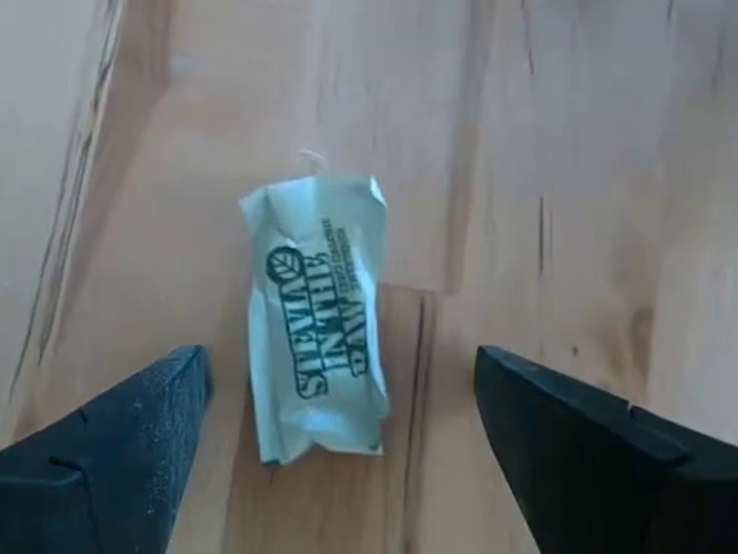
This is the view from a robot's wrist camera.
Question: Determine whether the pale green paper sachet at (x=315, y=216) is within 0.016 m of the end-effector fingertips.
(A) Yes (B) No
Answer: B

